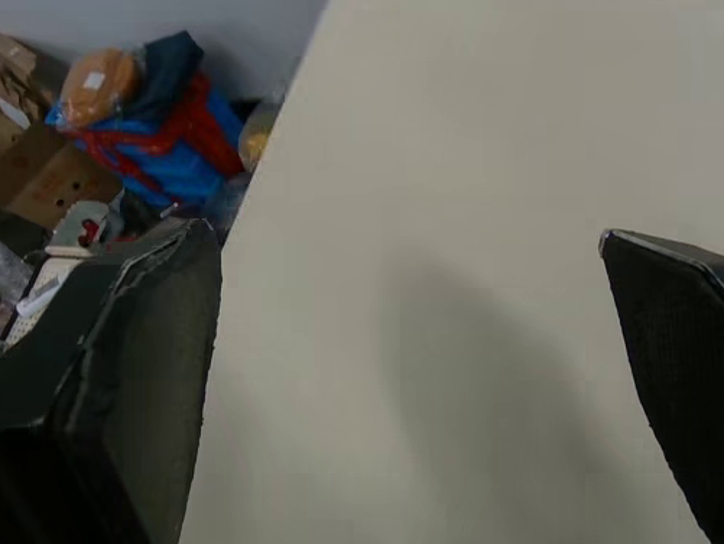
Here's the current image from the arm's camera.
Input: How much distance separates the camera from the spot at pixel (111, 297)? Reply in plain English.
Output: The estimated depth of the spot at pixel (111, 297) from the camera is 6.7 centimetres.
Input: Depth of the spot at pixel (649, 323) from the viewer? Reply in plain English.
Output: The spot at pixel (649, 323) appears at a camera distance of 8.2 centimetres.
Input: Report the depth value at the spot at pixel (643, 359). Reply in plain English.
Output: The range from the camera to the spot at pixel (643, 359) is 8.4 centimetres.
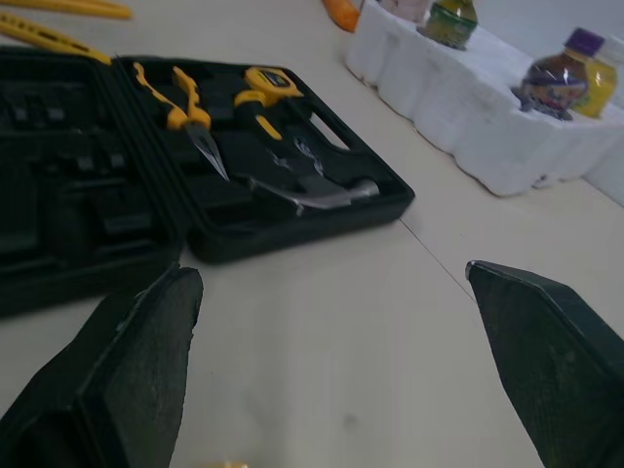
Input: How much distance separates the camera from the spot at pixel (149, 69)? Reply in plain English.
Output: The estimated depth of the spot at pixel (149, 69) from the camera is 34.3 centimetres.
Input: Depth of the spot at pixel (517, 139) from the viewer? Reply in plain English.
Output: The spot at pixel (517, 139) appears at a camera distance of 38.9 centimetres.
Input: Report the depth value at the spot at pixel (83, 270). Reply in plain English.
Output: The range from the camera to the spot at pixel (83, 270) is 18.0 centimetres.
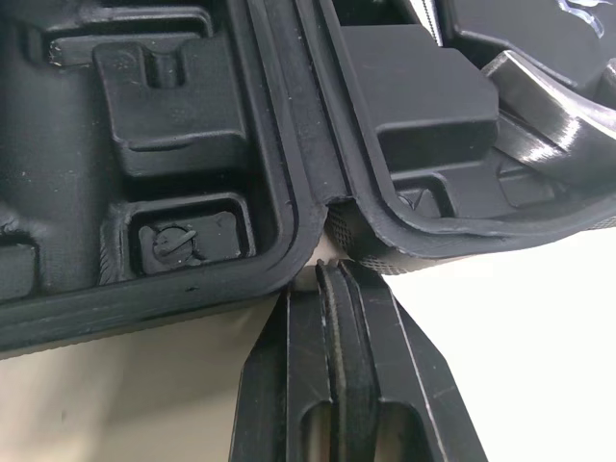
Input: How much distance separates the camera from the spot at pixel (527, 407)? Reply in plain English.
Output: The estimated depth of the spot at pixel (527, 407) from the camera is 9.5 centimetres.
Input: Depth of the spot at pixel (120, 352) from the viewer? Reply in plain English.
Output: The spot at pixel (120, 352) appears at a camera distance of 8.6 centimetres.
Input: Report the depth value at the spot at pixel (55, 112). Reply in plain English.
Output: The range from the camera to the spot at pixel (55, 112) is 8.8 centimetres.
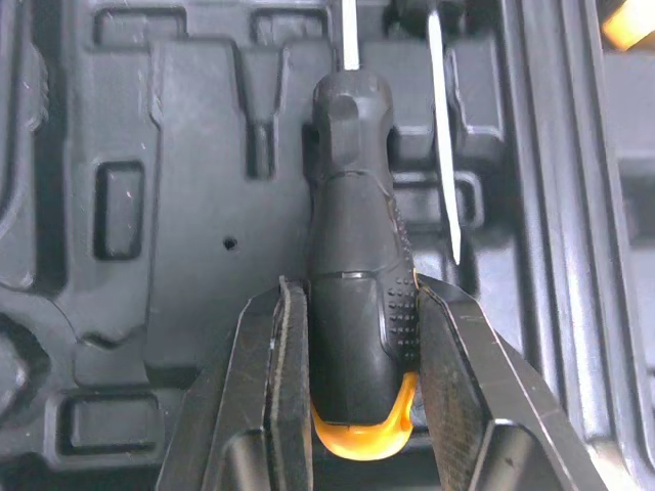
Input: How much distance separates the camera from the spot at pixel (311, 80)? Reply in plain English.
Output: The estimated depth of the spot at pixel (311, 80) from the camera is 11.3 centimetres.
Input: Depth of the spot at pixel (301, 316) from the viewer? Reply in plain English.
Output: The spot at pixel (301, 316) appears at a camera distance of 7.4 centimetres.
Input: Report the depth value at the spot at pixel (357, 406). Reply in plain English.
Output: The range from the camera to the spot at pixel (357, 406) is 7.8 centimetres.
